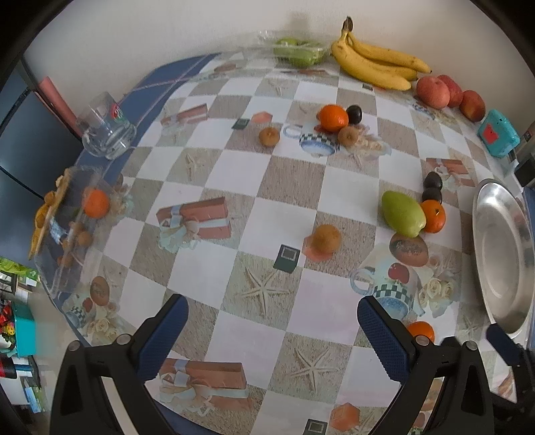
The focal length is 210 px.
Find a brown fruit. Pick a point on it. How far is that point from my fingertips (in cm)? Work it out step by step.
Where the fingertips would meet: at (270, 289), depth ~ 13.1 cm
Brown fruit: at (270, 136), depth ~ 22.7 cm
Ahead = object depth - fingertip depth = 22.7 - 13.1 = 9.6 cm
Right of the fingertips ~ -0.1 cm
Down from the fingertips ~ -15.3 cm
Total distance = sqrt(ahead**2 + right**2 + down**2) = sqrt(9.6**2 + (-0.1)**2 + (-15.3)**2) = 18.1 cm
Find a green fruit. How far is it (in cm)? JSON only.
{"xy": [404, 215], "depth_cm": 16.7}
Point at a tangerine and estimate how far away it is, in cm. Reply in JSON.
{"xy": [333, 118], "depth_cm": 21.8}
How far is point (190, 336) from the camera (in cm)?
17.9
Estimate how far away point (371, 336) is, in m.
0.088
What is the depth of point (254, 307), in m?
0.185
